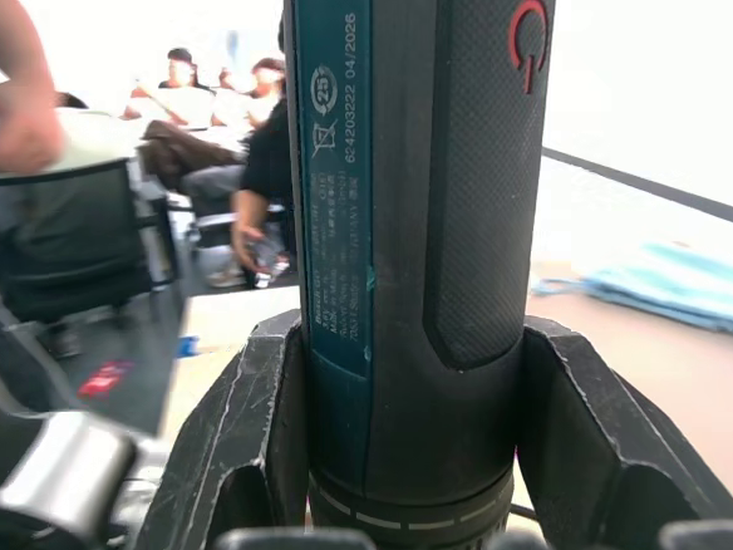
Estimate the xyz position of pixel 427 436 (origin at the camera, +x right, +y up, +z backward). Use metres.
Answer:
(0.009, -0.023, -0.073)

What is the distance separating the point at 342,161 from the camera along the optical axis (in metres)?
0.063

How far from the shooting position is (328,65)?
61mm

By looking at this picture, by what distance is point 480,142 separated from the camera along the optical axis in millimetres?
60

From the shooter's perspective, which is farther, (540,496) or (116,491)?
(116,491)

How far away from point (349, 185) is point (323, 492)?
54 millimetres

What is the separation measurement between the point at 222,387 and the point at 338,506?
0.031 metres

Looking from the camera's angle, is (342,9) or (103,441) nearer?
(342,9)

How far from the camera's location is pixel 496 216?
0.064m

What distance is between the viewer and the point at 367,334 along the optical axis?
68mm

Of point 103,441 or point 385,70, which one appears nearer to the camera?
point 385,70

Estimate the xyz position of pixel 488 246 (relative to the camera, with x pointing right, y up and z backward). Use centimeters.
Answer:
(1.6, 0.4, -6.5)

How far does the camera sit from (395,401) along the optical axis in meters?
0.071

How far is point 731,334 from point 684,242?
225mm

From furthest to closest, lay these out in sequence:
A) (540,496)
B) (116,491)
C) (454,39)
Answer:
(116,491) > (540,496) > (454,39)

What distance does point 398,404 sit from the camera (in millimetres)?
71

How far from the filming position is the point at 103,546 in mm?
238

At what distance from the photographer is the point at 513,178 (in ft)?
0.209

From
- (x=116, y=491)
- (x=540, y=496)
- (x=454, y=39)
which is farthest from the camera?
(x=116, y=491)

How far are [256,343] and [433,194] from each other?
1.44 inches

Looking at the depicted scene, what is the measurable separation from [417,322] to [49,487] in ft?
0.786

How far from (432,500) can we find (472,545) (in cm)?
1.4

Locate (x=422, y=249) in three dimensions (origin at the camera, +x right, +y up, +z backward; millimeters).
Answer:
(7, 3, -63)
